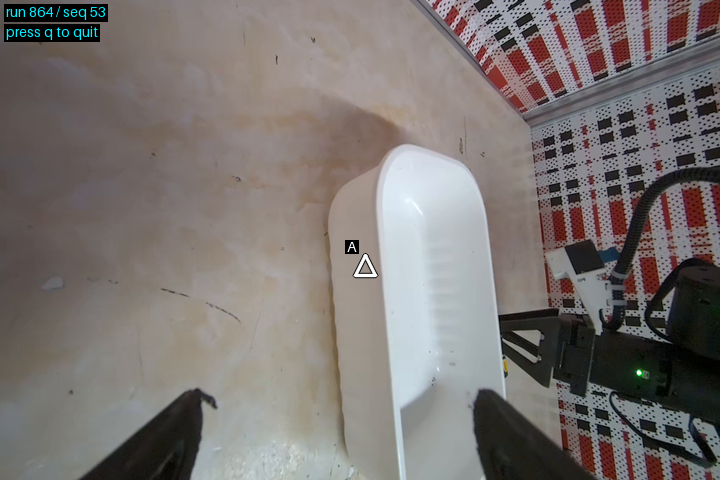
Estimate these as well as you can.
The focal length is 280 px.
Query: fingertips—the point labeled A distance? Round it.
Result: about 10 centimetres
